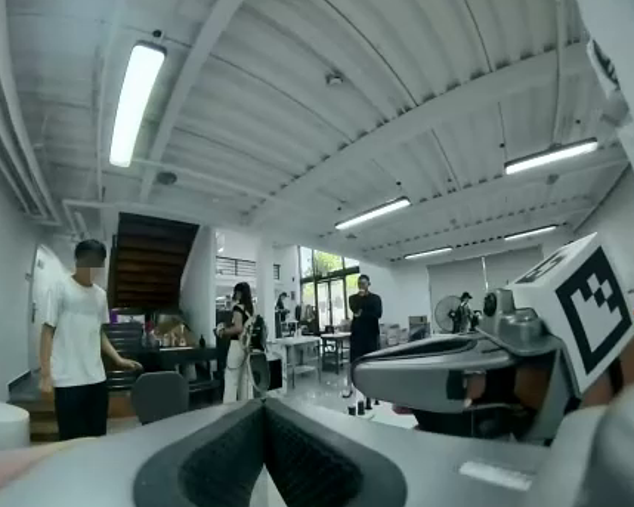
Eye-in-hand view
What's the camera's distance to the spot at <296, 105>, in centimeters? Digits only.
176.5
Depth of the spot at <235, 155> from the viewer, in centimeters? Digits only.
221.1
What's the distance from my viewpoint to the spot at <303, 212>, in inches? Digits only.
130.5
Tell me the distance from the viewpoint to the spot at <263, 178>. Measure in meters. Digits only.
2.675
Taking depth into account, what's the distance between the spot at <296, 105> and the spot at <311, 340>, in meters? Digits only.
3.298
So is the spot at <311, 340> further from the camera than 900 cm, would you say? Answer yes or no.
No
